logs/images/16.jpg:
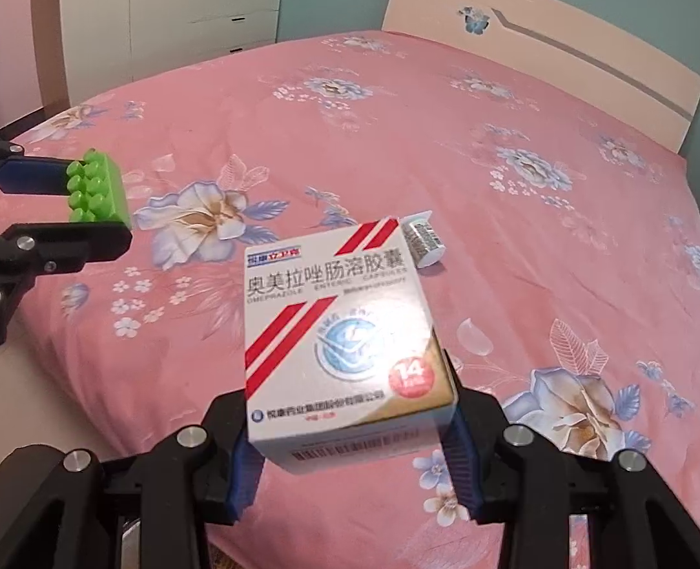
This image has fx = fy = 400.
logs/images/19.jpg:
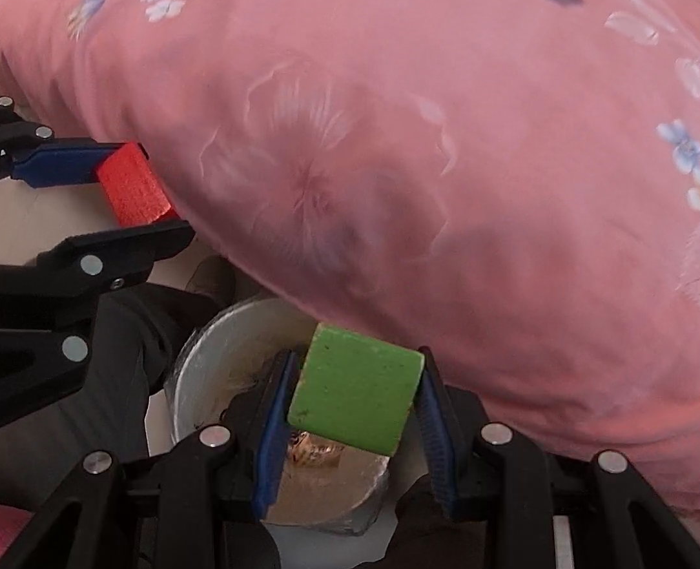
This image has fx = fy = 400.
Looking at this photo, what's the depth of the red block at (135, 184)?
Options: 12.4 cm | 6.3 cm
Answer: 12.4 cm
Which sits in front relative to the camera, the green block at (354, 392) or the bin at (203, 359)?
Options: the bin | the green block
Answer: the green block
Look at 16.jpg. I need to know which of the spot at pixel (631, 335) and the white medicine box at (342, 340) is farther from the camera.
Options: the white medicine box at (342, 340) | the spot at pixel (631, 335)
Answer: the spot at pixel (631, 335)
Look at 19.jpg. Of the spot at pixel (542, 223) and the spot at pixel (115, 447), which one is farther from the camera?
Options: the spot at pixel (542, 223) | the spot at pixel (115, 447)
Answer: the spot at pixel (115, 447)
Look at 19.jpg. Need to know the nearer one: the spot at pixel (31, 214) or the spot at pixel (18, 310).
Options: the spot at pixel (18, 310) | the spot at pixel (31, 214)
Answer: the spot at pixel (18, 310)
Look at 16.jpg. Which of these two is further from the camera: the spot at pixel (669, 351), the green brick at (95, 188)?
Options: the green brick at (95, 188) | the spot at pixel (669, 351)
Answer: the spot at pixel (669, 351)
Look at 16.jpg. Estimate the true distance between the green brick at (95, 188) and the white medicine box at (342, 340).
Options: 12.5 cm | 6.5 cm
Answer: 12.5 cm
